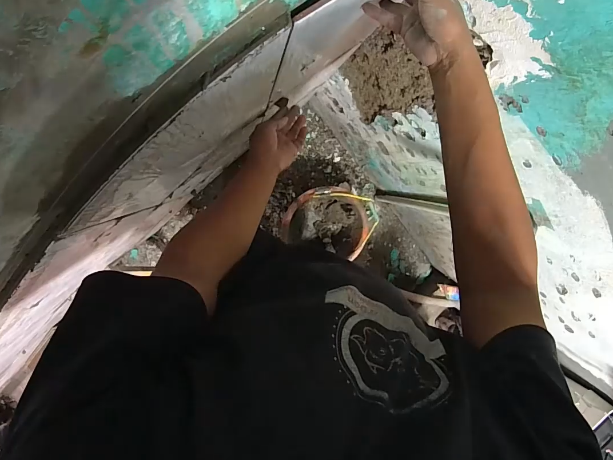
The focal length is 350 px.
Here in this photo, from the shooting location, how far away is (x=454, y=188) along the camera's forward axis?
312 millimetres

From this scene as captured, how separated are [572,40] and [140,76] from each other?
0.401 m

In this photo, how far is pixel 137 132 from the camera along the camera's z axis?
22.6 cm

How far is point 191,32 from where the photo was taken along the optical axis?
0.161 m

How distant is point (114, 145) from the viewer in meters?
0.218

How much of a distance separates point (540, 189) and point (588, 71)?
10.55 inches

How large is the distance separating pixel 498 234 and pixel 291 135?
0.412 meters

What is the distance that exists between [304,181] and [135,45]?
1.192 meters

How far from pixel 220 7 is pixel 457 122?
22.4 centimetres

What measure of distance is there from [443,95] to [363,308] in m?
0.207

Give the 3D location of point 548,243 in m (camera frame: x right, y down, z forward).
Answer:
(0.476, 0.029, 0.575)

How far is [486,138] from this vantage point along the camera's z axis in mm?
276

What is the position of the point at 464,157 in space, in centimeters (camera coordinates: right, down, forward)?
(14.4, -6.5, 29.2)

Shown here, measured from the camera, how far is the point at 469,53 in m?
0.262

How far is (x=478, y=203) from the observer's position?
28.8cm

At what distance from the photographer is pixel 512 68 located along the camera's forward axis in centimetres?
36.9

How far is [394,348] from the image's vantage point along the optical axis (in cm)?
26.6

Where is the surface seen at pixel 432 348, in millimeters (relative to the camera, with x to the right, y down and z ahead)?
(121, 113, 308)
